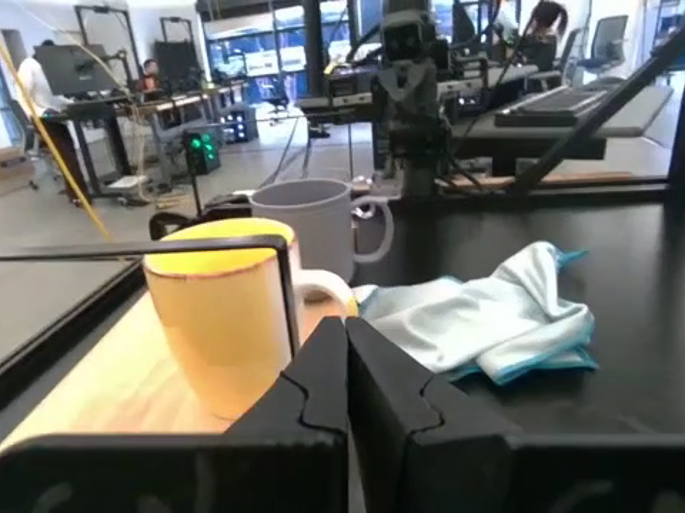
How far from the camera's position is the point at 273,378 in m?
0.257

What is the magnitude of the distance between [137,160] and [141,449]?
5.241 meters

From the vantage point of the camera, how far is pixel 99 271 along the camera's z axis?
284.7cm

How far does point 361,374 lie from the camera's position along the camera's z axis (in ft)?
0.273

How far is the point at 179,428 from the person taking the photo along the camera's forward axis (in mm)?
270

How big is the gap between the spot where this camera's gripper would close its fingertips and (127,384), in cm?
26.7

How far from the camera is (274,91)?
4.988 metres

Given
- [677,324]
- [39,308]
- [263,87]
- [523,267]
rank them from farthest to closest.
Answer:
1. [263,87]
2. [39,308]
3. [523,267]
4. [677,324]

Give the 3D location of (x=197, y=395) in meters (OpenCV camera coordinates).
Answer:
(-0.087, 0.084, 0.270)

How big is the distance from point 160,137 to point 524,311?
4672 mm

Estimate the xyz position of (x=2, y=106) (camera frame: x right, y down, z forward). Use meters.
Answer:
(-4.158, -1.844, 5.280)

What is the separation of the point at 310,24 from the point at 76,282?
2298 millimetres

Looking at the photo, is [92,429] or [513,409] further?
[513,409]

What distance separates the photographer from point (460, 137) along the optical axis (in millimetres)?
1026

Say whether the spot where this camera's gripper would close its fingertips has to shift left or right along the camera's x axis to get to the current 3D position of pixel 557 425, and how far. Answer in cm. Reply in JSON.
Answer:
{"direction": "right", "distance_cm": 14.1}

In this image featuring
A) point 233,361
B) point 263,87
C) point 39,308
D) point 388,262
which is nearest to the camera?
point 233,361

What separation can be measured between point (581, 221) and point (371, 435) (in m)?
0.652

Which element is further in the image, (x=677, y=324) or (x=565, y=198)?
(x=565, y=198)

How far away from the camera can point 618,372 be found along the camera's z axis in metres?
0.362

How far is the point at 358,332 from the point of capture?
3.80 inches

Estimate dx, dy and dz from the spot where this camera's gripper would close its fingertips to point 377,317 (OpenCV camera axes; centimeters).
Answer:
(3.1, 3.6, 32.6)

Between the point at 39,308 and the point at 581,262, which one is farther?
the point at 39,308

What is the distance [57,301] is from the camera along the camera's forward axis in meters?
2.484

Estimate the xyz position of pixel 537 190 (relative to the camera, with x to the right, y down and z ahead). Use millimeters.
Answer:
(302, -103, 752)

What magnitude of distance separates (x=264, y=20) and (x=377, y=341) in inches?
213.34

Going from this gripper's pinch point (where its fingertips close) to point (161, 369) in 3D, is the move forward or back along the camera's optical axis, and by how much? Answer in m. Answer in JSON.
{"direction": "forward", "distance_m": 0.220}

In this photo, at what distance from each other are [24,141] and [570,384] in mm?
6398
